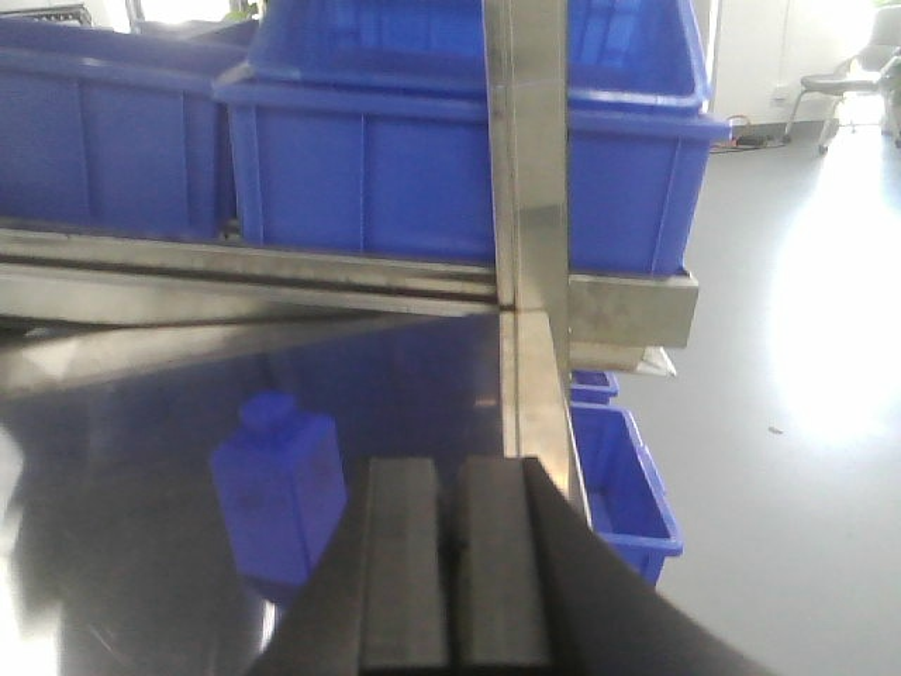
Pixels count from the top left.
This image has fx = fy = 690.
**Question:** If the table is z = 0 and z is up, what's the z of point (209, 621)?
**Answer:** 0.0 centimetres

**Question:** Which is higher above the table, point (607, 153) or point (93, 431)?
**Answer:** point (607, 153)

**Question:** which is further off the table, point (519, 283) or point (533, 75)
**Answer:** point (533, 75)

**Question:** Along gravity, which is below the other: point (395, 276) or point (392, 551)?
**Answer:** point (395, 276)

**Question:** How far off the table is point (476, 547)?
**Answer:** 18.1 centimetres

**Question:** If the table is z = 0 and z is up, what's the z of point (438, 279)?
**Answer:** 1.9 centimetres

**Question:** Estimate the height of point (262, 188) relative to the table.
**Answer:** 10.8 centimetres

